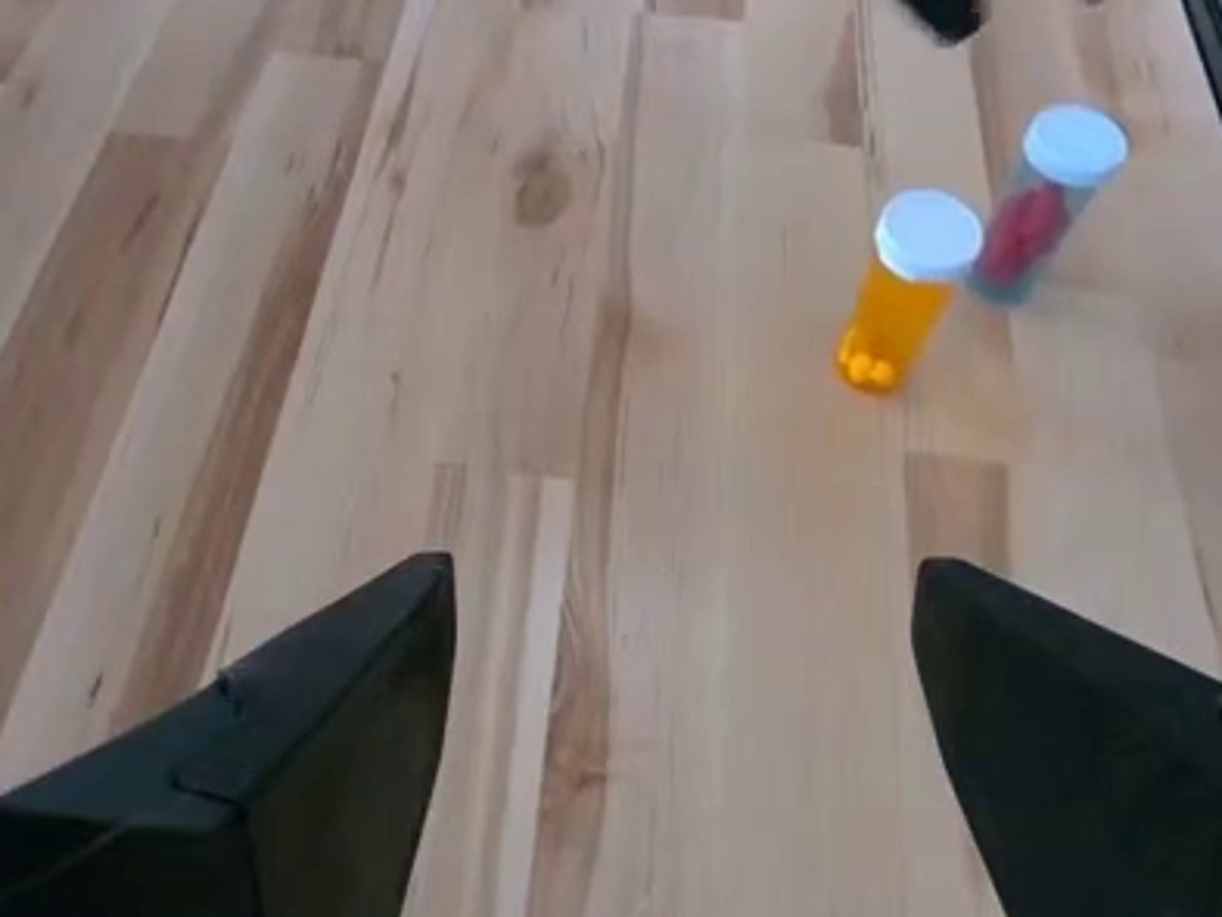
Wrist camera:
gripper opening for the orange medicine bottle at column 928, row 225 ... 0.9 inches
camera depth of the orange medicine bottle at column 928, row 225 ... 10.3 inches
